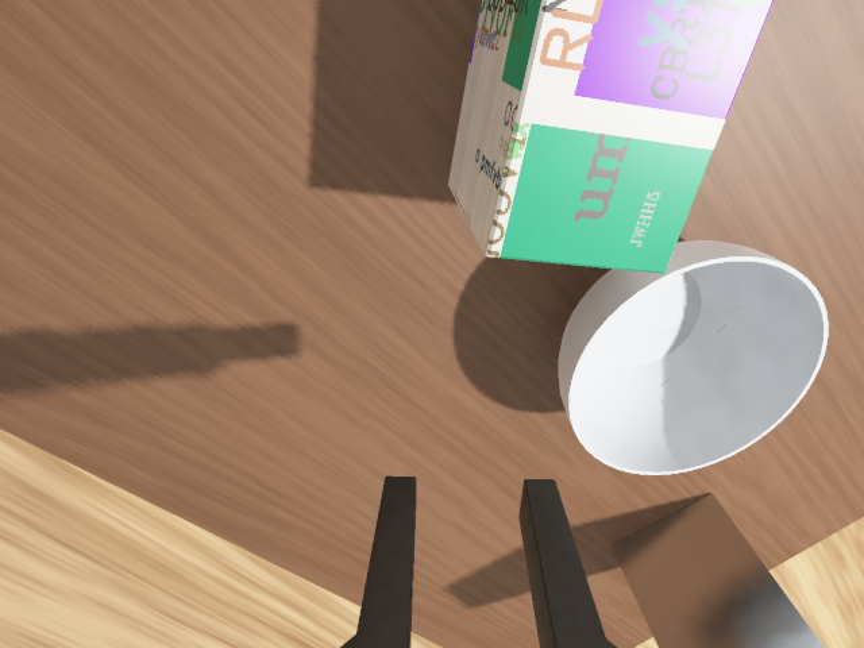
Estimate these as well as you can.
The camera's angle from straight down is 32°.
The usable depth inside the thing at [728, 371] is 3.8 centimetres.
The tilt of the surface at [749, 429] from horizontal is 88°.
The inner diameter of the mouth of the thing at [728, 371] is 8.0 centimetres.
